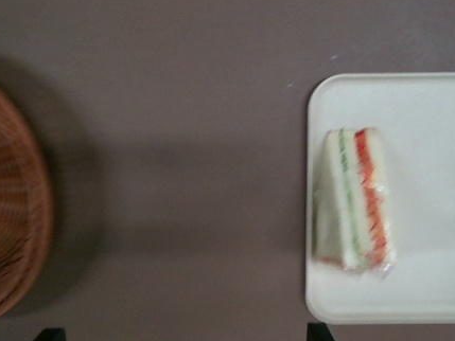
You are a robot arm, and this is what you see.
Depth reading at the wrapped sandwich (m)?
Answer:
0.358 m
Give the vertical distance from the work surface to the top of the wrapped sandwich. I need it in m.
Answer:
0.101 m
